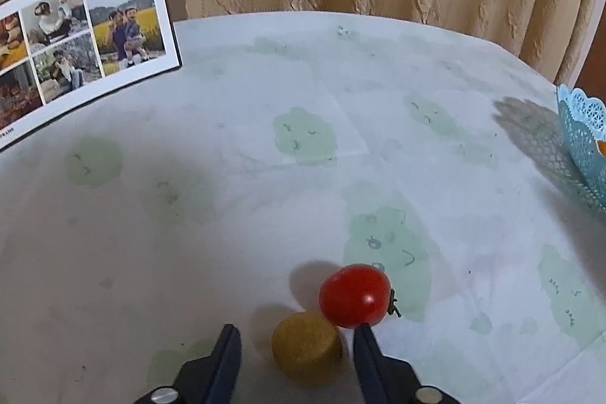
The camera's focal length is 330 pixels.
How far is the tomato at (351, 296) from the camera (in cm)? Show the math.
True size ≈ 3.0 cm
Opposite edges: (319, 305), (392, 287)
Apparent size = √((392 - 319)² + (305 - 287)²) = 75 px
Distance = focal length · true size / apparent size = 330 · 3.0 / 75 = 13.2 cm
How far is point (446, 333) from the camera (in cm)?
13.9
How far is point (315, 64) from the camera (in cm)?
30.4
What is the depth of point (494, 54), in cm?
43.3
